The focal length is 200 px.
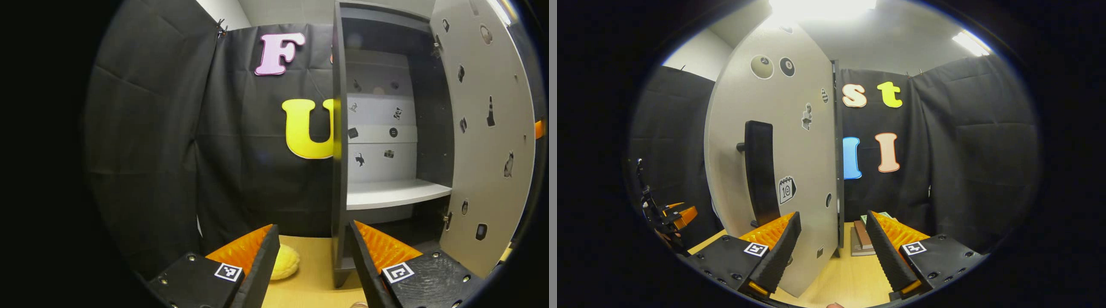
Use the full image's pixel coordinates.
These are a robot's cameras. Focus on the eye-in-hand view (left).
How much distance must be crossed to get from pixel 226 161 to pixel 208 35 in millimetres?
1110

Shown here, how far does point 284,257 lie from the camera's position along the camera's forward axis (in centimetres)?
61.9

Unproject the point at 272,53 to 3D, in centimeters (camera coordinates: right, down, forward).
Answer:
(-3.6, -70.4, 106.7)

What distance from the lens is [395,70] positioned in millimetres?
681

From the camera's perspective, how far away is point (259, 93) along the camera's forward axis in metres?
1.06

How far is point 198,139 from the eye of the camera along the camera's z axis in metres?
1.15

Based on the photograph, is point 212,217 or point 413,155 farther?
point 212,217

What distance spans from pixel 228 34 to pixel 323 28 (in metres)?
0.73

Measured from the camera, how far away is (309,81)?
98.8 cm

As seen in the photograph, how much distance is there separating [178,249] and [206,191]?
1.561ft

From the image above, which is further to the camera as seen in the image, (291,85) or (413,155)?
(291,85)

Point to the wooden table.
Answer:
(303, 298)

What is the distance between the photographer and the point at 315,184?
3.097 feet

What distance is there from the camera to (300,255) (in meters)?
0.76

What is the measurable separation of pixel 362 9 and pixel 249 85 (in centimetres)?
79.6

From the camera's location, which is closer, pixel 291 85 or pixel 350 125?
pixel 350 125

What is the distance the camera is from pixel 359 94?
717 millimetres

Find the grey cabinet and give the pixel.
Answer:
(340,153)

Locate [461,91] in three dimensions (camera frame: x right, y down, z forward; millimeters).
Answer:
(508, -180, 317)
